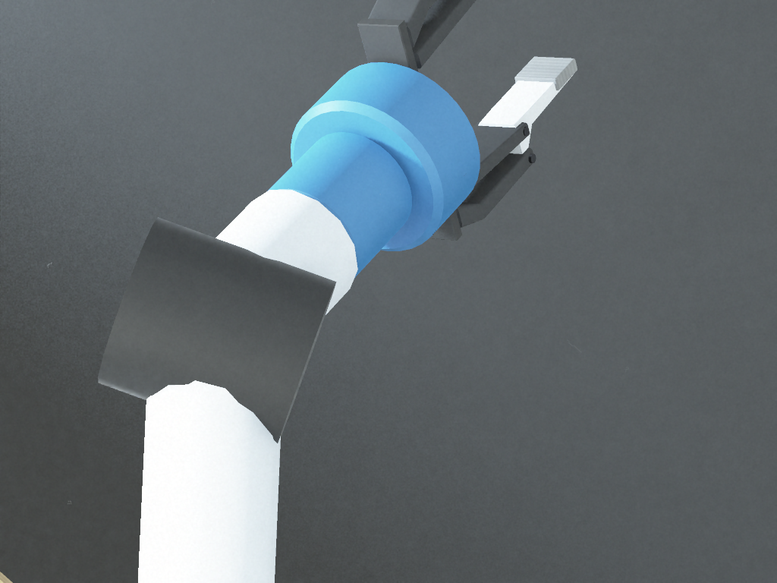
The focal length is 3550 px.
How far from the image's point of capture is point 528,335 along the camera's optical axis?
8.217ft

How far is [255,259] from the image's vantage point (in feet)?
4.893

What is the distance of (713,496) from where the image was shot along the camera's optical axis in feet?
8.219

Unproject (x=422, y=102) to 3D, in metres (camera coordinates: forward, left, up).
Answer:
(1.577, -0.015, 0.084)

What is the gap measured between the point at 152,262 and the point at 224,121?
103.7 cm

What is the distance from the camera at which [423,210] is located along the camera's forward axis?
1.581 meters

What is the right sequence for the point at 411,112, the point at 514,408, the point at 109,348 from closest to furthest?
the point at 109,348 → the point at 411,112 → the point at 514,408

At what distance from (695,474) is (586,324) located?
0.430ft

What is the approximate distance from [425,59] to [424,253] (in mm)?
906

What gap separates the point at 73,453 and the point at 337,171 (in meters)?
0.990

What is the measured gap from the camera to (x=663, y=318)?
98.60 inches

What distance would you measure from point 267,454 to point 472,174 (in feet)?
0.615

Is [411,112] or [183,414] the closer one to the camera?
[183,414]

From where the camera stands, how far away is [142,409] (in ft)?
8.218

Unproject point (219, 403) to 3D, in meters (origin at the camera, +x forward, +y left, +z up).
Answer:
(1.473, 0.070, -0.046)

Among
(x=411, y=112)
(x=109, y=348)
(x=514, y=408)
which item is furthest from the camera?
(x=514, y=408)

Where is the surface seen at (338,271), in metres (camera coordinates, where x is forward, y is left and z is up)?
(1.528, 0.021, 0.009)

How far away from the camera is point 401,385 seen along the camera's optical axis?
2505mm

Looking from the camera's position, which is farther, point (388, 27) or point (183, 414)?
point (388, 27)

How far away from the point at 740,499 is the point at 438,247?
0.909 feet

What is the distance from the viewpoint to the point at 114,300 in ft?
8.216

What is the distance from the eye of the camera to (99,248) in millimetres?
2504

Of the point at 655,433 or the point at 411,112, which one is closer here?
the point at 411,112
